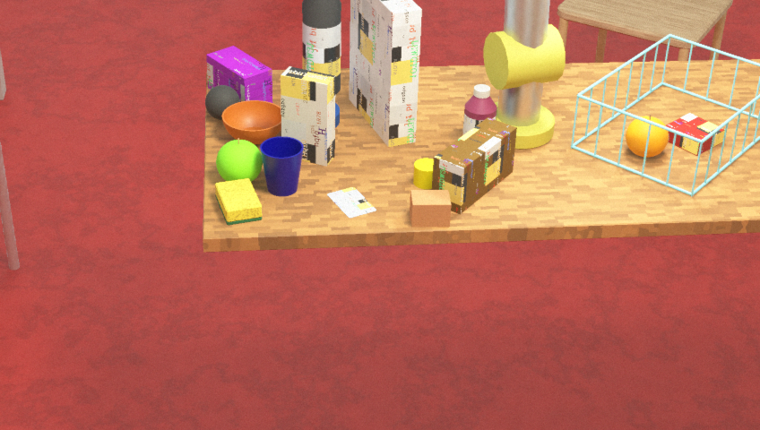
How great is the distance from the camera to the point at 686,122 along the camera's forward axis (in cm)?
251.0

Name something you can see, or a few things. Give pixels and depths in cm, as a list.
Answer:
- sponge (238, 202): 223.4 cm

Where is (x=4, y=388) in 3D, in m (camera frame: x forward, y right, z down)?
(3.155, -0.901, 0.417)

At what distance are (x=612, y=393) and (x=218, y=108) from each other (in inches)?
50.88

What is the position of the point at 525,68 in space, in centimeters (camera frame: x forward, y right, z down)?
(238.2, 26.4, -26.6)

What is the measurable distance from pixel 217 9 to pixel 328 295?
1.85 meters

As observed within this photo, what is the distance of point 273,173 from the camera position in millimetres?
2275

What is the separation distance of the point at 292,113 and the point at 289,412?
3.260 feet

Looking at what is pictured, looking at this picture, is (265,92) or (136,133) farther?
(136,133)

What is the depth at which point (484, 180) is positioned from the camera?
2.31 m

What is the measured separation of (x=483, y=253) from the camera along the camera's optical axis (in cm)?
367.9

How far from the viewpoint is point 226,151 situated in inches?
90.43

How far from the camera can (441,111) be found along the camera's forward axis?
2581 mm

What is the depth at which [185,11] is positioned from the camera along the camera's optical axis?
4968 millimetres

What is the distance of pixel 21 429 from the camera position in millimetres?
3038

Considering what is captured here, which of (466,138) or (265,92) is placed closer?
(466,138)

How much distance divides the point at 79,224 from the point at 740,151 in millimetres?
2005

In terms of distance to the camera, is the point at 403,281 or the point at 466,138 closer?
the point at 466,138
